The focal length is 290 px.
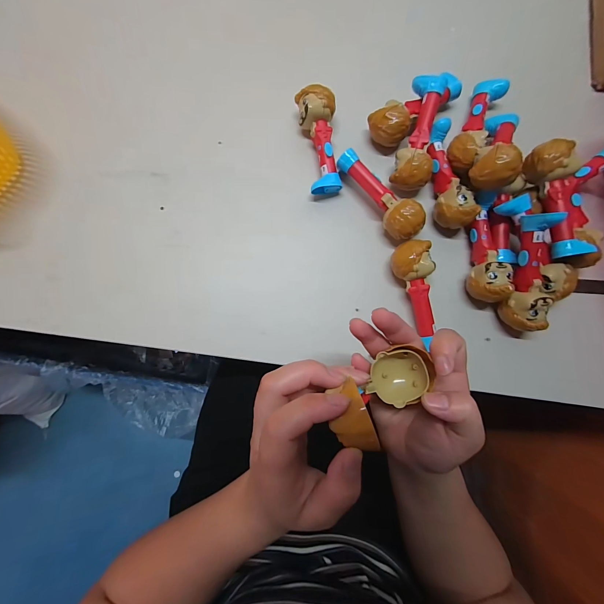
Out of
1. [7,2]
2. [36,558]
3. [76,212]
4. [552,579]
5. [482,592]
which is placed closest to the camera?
[482,592]

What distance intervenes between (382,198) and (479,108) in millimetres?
171

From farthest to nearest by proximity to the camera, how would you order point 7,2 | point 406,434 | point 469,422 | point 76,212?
point 7,2 → point 76,212 → point 406,434 → point 469,422

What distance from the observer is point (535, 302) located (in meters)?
0.305

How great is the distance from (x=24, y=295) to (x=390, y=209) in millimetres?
437

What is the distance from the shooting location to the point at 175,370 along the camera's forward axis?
729 mm

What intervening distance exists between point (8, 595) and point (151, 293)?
1.484 meters

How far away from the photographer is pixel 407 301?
34.3 cm

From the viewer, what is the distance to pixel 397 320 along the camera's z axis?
0.675 feet

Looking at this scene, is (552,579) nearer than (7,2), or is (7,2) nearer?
(7,2)

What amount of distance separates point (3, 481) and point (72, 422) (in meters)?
0.306

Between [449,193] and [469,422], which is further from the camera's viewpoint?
[449,193]

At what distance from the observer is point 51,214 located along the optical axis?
0.343 meters

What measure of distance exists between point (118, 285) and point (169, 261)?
6.8cm

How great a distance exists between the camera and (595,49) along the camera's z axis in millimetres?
389

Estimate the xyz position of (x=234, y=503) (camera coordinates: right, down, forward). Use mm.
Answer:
(-53, 160, 228)

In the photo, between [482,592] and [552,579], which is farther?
[552,579]

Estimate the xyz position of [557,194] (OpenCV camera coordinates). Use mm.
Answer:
(268, -113, 309)

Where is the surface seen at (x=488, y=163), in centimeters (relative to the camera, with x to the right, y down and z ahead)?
(18.9, -14.1, 29.8)

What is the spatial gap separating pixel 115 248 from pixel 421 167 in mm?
376

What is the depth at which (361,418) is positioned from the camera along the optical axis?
6.37 inches

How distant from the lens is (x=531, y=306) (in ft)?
1.007

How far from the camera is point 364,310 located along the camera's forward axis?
0.353m
